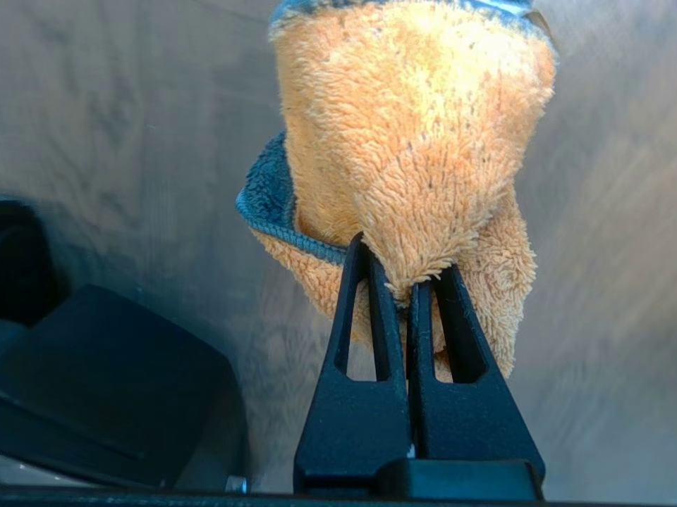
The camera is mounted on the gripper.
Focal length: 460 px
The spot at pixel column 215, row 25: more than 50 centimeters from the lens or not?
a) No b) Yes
a) No
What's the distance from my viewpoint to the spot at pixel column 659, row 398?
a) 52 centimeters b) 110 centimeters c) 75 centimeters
a) 52 centimeters
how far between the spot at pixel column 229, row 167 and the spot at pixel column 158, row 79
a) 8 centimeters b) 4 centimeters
a) 8 centimeters
